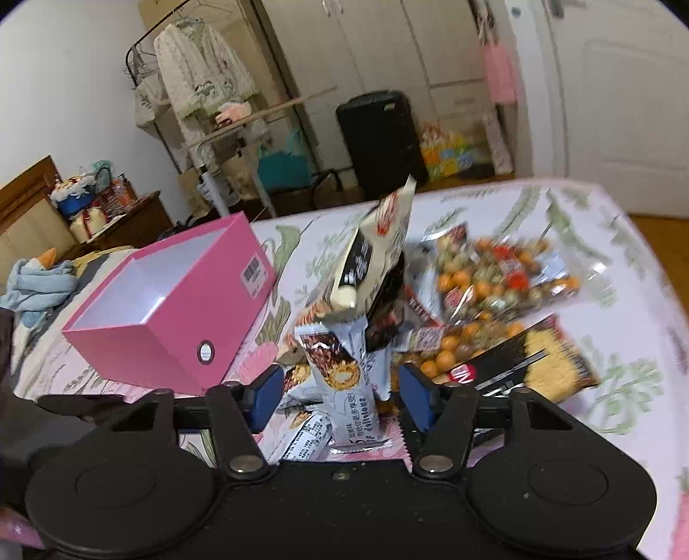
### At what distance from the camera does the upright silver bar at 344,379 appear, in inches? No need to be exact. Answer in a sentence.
The camera's distance to the upright silver bar at 344,379 comes out to 8 inches.

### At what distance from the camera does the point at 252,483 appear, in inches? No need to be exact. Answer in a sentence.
The camera's distance to the point at 252,483 comes out to 2 inches.

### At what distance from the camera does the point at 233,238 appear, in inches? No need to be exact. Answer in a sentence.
The camera's distance to the point at 233,238 comes out to 14 inches.

